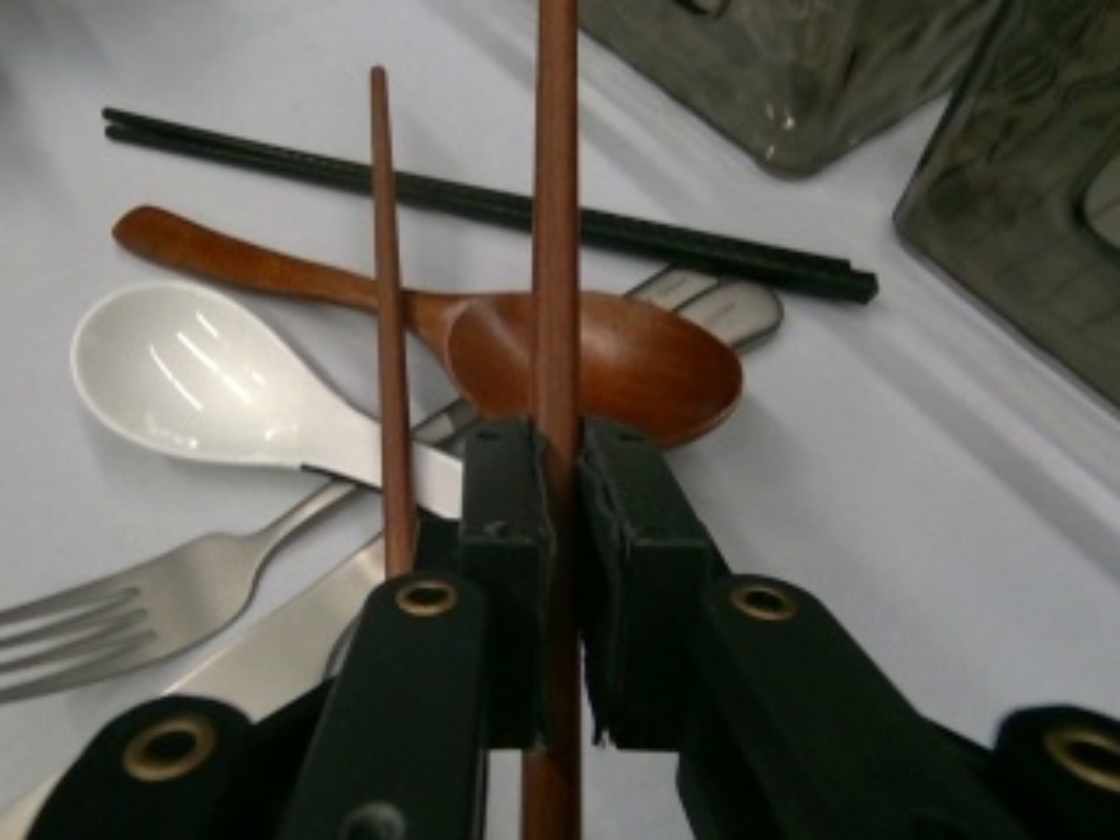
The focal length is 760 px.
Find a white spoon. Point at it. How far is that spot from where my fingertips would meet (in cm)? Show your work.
Where the fingertips would meet: at (535, 464), depth ≈ 11.2 cm
White spoon: at (194, 383), depth ≈ 18.2 cm
Forward = object depth - fingertip depth = 18.2 - 11.2 = 7.0 cm
Right of the fingertips ≈ -7.6 cm
Down from the fingertips ≈ -1.5 cm
Distance = sqrt(forward^2 + right^2 + down^2) = sqrt(7.0^2 + (-7.6)^2 + (-1.5)^2) = 10.4 cm
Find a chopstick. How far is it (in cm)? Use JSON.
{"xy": [803, 271], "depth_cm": 18.2}
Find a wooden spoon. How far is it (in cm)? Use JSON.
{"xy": [659, 372], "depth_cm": 15.6}
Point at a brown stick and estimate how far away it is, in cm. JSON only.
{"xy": [386, 204], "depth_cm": 20.1}
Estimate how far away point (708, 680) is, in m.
0.07
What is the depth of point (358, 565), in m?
0.16
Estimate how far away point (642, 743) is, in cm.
7.5
